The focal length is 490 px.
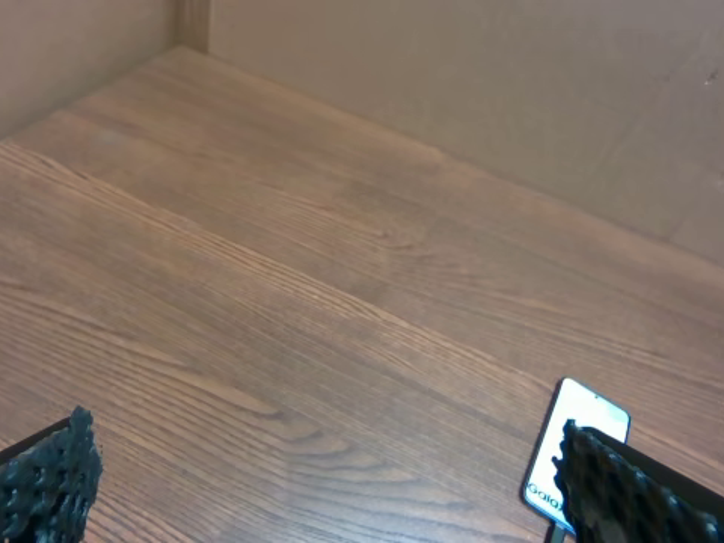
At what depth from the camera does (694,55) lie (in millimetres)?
636

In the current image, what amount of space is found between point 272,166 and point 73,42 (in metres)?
0.316

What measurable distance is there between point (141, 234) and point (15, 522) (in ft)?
1.624

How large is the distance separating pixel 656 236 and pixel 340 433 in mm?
633

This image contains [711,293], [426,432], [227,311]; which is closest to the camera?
[426,432]

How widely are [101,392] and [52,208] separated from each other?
24.0 centimetres

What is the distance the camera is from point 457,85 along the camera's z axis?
74.2cm

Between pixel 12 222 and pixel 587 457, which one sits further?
pixel 12 222

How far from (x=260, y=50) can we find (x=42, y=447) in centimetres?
83.4

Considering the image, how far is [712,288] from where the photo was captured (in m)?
0.733

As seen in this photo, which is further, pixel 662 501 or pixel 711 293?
pixel 711 293

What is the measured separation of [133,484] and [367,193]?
0.454 m

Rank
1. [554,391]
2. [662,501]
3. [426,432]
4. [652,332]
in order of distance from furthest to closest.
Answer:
[652,332] > [554,391] > [426,432] > [662,501]

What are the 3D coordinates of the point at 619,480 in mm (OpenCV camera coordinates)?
(41, 33, 80)

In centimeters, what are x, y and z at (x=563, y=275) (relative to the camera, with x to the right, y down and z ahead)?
(26.5, 0.5, 66.4)

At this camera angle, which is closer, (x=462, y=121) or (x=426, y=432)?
(x=426, y=432)

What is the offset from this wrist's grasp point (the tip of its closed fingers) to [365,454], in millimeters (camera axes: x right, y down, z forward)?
(9, 124, 327)

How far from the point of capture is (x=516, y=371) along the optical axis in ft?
1.739

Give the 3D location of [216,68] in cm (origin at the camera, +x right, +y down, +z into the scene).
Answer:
(-24.5, -34.1, 80.7)

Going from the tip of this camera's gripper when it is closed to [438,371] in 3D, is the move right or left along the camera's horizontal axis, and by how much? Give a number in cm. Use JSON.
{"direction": "right", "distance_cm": 8.3}

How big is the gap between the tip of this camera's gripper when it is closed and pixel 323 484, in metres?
0.331

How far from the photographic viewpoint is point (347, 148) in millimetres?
742

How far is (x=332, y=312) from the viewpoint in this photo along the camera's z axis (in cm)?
51.8

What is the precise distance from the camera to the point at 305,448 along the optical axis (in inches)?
16.16

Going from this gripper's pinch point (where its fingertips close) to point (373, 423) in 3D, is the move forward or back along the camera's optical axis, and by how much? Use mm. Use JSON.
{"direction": "forward", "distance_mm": 349}

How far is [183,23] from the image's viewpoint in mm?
814

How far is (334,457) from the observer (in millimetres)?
413
